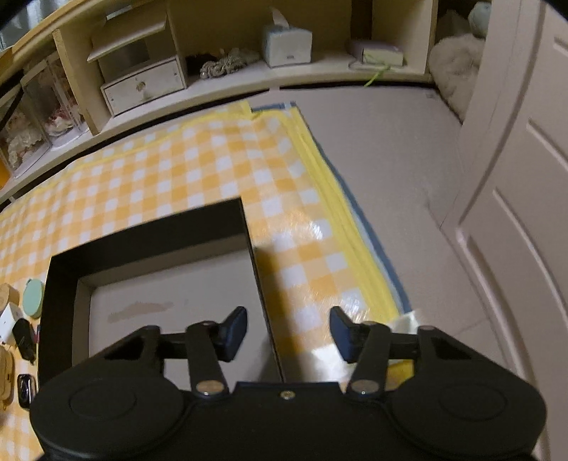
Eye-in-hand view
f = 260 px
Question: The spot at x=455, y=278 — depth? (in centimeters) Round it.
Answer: 24 centimeters

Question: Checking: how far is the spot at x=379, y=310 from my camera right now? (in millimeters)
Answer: 190 millimeters

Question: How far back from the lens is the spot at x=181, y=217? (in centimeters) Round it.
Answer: 19 centimeters

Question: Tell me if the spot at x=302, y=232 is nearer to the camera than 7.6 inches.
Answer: no

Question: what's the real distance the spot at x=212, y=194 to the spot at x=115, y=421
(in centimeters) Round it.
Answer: 27 centimeters

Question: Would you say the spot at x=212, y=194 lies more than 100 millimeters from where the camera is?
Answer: yes

